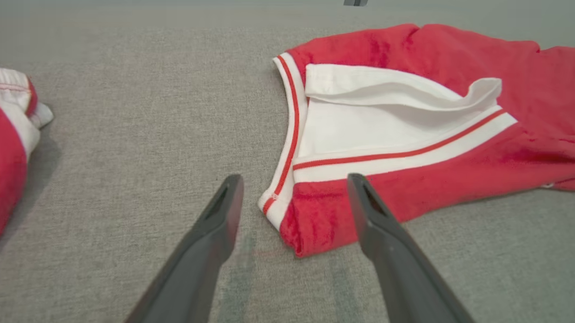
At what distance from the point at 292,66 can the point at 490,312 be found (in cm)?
21.1

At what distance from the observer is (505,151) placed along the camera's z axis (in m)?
0.17

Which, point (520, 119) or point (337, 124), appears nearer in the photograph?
point (337, 124)

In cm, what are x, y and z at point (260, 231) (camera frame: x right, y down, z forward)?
(-1.5, 4.0, 15.1)

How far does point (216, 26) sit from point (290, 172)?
8.09 inches

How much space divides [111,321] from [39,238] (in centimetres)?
6.3

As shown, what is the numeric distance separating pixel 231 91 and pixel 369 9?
0.856ft

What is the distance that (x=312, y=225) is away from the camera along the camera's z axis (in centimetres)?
13.8

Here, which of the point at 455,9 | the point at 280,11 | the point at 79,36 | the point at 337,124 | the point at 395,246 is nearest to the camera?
the point at 395,246

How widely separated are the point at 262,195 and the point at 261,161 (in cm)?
3.0

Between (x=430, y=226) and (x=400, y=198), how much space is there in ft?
0.11

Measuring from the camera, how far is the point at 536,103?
0.23 metres

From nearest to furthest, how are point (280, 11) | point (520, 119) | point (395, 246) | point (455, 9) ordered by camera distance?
point (395, 246) → point (520, 119) → point (280, 11) → point (455, 9)

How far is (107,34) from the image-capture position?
0.855 feet

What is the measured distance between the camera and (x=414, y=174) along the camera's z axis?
0.16m

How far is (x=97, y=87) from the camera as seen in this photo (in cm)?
20.9

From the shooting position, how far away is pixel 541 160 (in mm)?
169

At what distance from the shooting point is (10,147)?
0.14 meters

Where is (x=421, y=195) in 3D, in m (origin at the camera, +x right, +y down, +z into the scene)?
(0.081, 0.020, 0.152)

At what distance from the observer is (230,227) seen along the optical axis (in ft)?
0.30

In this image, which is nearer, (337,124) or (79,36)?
(337,124)

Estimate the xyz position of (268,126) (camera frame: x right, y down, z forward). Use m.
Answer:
(-0.013, -0.026, 0.194)

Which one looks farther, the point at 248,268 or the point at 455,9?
the point at 455,9
